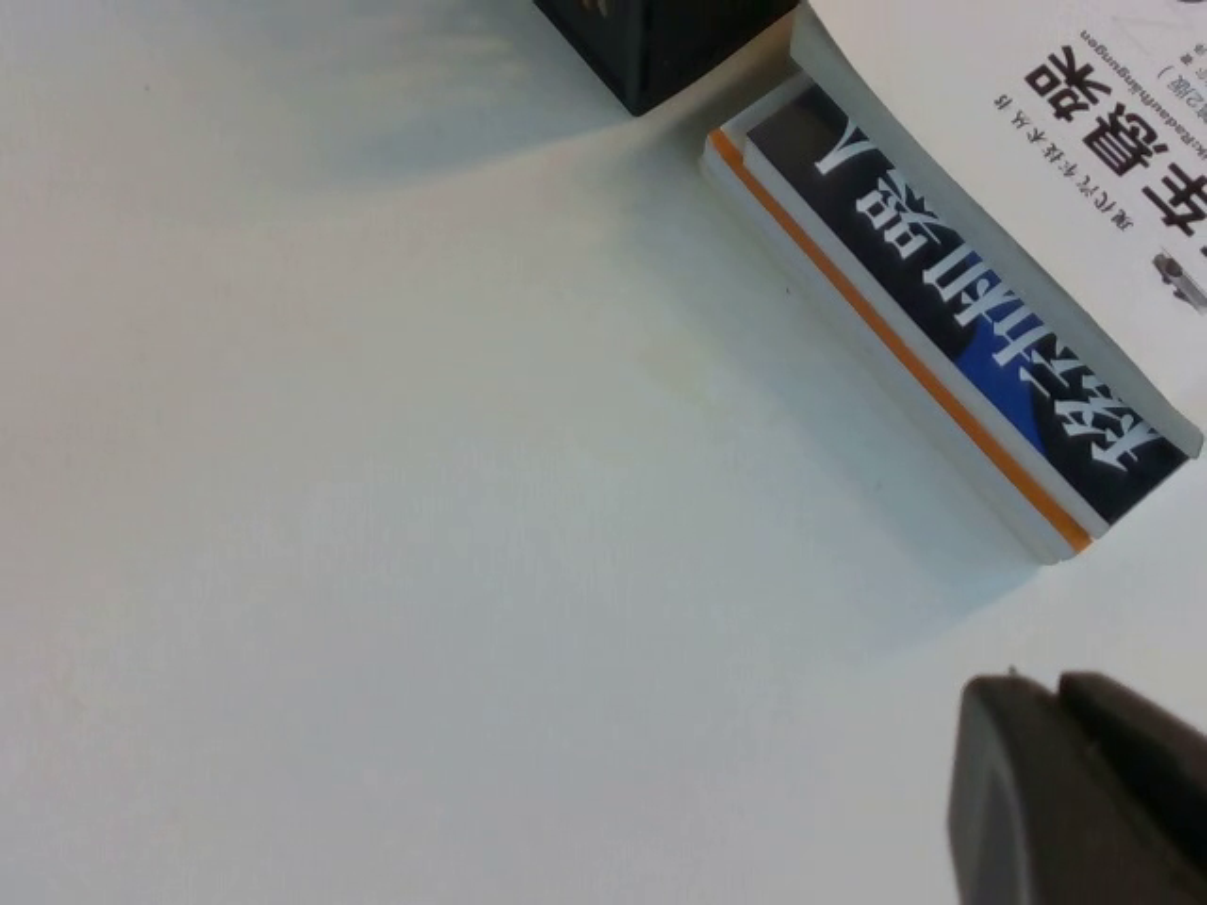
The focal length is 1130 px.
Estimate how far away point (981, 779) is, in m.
0.104
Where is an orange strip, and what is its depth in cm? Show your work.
Location: (1079, 538)
Endpoints: (711, 136), (1084, 547)
Apparent span = sqrt((1084 - 711)**2 + (547 - 136)**2) = 555 px
True span ~ 19.2 cm
Distance from the camera = focal length * true span / apparent span = 1130 * 19.2 / 555 = 39.1 cm
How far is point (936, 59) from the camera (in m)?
0.375
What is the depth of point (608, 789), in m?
0.381
